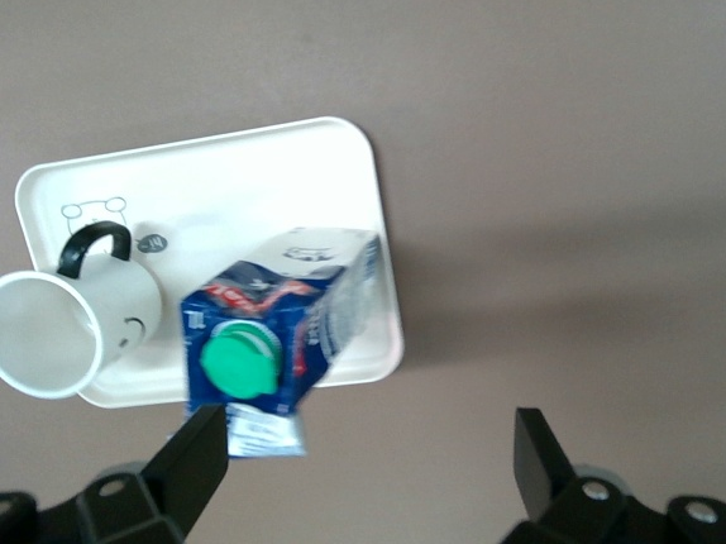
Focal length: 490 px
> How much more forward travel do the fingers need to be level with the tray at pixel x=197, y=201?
24.6 centimetres
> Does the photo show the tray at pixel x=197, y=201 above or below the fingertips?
above
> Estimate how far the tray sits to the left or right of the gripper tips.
15.9 centimetres left
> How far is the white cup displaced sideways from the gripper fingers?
25.1 centimetres left
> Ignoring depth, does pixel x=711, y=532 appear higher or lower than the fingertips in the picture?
lower
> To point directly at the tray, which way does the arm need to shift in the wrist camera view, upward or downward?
up
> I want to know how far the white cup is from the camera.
37.6 centimetres
